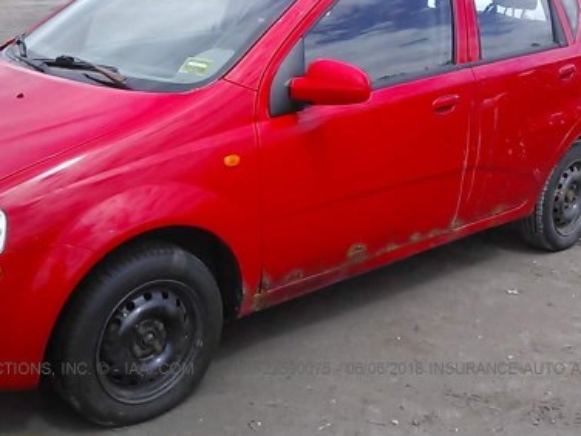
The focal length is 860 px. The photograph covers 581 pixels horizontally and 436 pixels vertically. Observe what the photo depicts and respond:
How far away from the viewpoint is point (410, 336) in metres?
4.02

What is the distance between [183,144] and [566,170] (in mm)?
2706

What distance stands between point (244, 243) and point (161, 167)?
49 centimetres

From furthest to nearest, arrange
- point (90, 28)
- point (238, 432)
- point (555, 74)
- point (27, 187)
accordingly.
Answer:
1. point (555, 74)
2. point (90, 28)
3. point (238, 432)
4. point (27, 187)

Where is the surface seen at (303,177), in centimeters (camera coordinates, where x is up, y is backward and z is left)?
(16, -343, -5)

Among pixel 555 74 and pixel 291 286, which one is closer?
pixel 291 286

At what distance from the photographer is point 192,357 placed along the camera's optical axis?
10.7 feet

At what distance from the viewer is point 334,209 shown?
3.59 m

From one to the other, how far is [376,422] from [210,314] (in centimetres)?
74

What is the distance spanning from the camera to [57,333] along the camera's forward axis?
2.89m

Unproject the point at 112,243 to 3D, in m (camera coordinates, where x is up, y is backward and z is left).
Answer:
(-0.08, -2.83, 0.59)

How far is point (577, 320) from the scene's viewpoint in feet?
14.1

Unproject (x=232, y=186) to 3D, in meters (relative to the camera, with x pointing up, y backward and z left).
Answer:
(0.12, -3.18, 0.21)

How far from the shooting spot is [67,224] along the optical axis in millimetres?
2741

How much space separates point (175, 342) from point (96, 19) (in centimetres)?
163

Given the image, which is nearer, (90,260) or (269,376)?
(90,260)

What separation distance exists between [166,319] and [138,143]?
66 centimetres

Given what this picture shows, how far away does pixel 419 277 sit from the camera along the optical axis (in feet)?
15.4

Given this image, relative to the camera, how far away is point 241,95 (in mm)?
3223

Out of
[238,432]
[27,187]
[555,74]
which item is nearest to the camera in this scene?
[27,187]

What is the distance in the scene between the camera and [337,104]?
3.29 meters

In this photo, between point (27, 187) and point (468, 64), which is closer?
point (27, 187)

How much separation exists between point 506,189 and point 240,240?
179 centimetres
